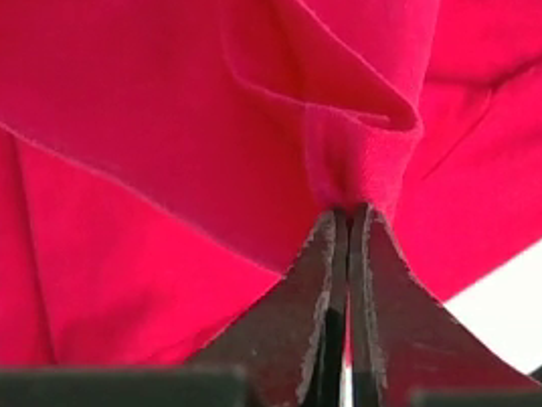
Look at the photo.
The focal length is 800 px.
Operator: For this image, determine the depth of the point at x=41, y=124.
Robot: I'd say 27.3 cm.
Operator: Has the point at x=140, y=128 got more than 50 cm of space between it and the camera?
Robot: Nope.
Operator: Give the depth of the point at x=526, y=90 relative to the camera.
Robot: It's about 37.1 cm away.
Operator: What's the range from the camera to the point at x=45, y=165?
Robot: Roughly 28.6 cm.
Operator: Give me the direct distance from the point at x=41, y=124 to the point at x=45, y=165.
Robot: Just about 1.8 cm.
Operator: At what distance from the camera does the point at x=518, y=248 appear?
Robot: Somewhere near 39.0 cm.
